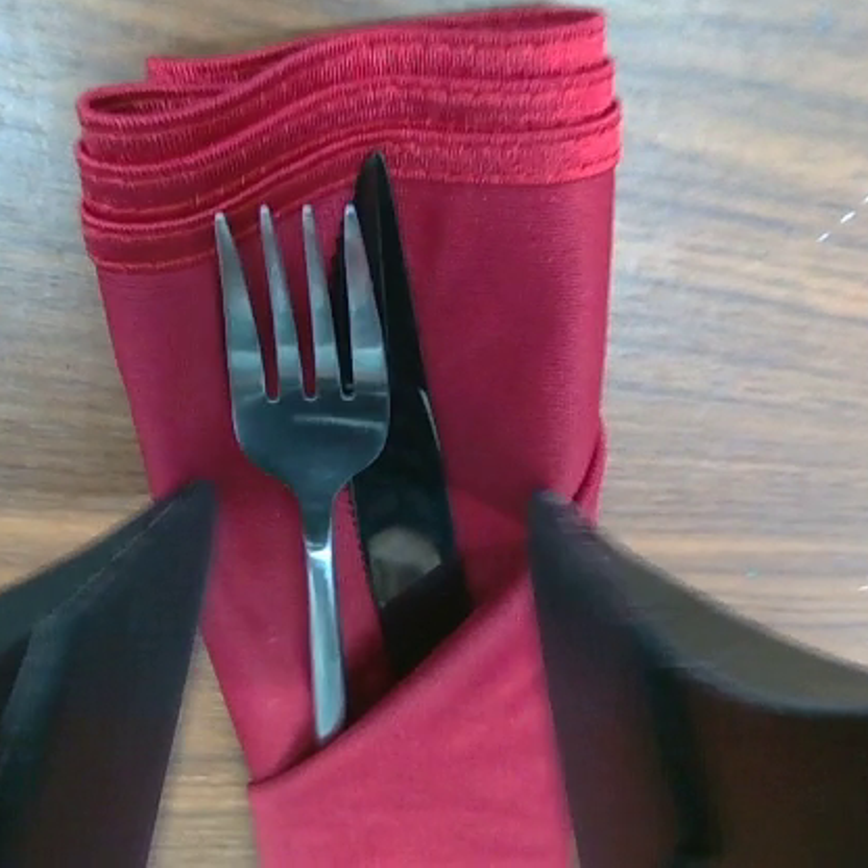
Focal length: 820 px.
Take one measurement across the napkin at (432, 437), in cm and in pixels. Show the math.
True span ≈ 8.0 cm
Edge pixels: (138, 437), (601, 437)
Span in pixels = 601 − 138 = 463 px
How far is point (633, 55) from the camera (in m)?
0.127
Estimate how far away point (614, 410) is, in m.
0.164
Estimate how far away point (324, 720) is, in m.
0.168
